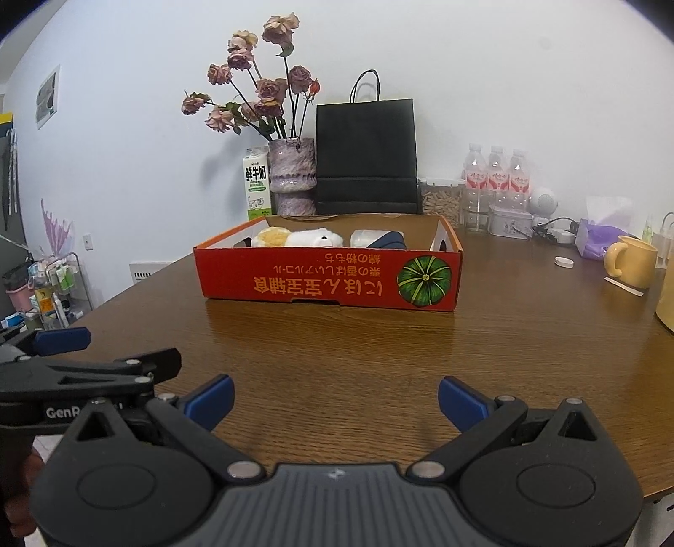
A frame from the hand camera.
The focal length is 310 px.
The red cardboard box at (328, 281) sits 0.353 m from the camera.
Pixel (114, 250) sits 1.239 m from the camera.
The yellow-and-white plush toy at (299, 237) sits 0.401 m from the camera.
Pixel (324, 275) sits 0.351 m from the camera.
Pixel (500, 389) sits 0.223 m from the camera.
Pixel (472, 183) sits 0.703 m from the camera.
